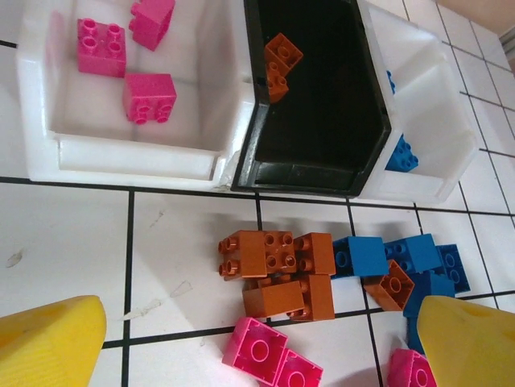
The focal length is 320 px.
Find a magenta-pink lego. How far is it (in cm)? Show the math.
Position in the image: (100, 42)
Endpoints: (101, 23), (101, 74)
Apparent size = 74 - 23 = 51 px
True size: about 3.6 cm
Distance from the camera = focal length * true size / apparent size = 320 * 3.6 / 51 = 22.6 cm
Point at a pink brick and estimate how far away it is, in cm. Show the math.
Position in the image: (149, 97)
Endpoints: (149, 74), (149, 120)
Apparent size = 120 - 74 = 46 px
True size: about 3.4 cm
Distance from the camera = focal length * true size / apparent size = 320 * 3.4 / 46 = 23.7 cm
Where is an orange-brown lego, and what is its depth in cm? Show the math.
Position in the image: (390, 290)
Endpoints: (376, 301), (406, 275)
Apparent size = sqrt((406 - 376)^2 + (301 - 275)^2) = 40 px
True size: about 3.6 cm
Distance from the camera = focal length * true size / apparent size = 320 * 3.6 / 40 = 28.8 cm
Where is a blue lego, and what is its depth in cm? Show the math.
Position in the image: (360, 257)
Endpoints: (357, 236), (360, 276)
Apparent size = sqrt((360 - 357)^2 + (276 - 236)^2) = 40 px
True size: about 3.2 cm
Distance from the camera = focal length * true size / apparent size = 320 * 3.2 / 40 = 25.6 cm
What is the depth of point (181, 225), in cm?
23.3
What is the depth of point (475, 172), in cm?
44.1
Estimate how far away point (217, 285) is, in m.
0.230
